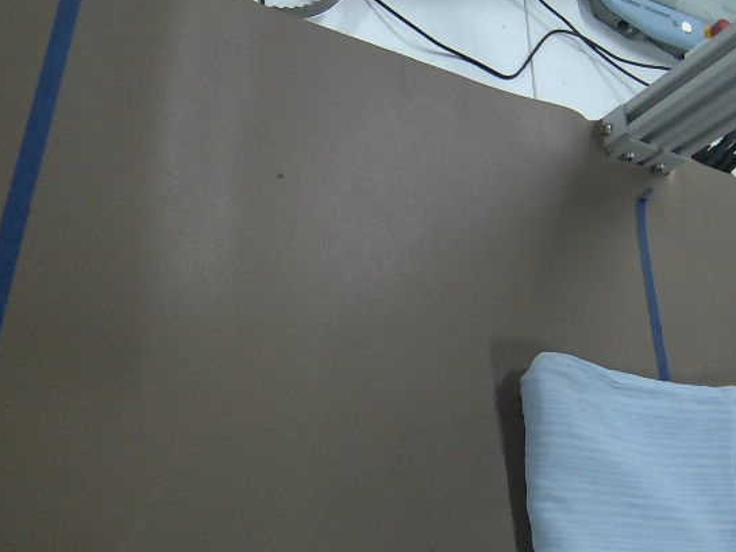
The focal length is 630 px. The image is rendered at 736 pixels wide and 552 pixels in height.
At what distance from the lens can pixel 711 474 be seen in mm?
409

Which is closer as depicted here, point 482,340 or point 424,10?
point 482,340

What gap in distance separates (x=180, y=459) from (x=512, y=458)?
7.15 inches

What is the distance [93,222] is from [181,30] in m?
0.130

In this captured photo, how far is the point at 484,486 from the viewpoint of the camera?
33.5 centimetres

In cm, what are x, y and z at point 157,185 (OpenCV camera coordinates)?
(-10.6, -4.5, 31.5)

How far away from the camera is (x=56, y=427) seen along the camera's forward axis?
25.7cm

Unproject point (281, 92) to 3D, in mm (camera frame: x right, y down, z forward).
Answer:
(-51, -107, 371)

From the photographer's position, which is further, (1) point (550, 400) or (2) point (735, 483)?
(2) point (735, 483)

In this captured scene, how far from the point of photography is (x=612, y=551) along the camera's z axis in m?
0.348

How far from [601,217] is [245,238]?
26.5 centimetres

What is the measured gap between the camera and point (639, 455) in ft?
1.272

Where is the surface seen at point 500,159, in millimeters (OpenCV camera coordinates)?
(90, -79, 430)

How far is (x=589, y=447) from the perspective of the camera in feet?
1.206

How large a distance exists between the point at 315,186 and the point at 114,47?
0.127 m

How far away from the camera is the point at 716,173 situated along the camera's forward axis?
53.9cm

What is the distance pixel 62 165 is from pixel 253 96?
0.370 feet

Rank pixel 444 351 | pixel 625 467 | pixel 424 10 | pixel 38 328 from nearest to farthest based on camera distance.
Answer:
pixel 38 328
pixel 444 351
pixel 625 467
pixel 424 10

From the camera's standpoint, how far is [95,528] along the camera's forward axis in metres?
0.250

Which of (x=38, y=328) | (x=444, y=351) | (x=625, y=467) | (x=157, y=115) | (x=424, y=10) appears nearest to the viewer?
(x=38, y=328)

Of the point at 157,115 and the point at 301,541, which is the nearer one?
the point at 301,541

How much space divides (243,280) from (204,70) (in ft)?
0.409

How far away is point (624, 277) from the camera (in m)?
0.443
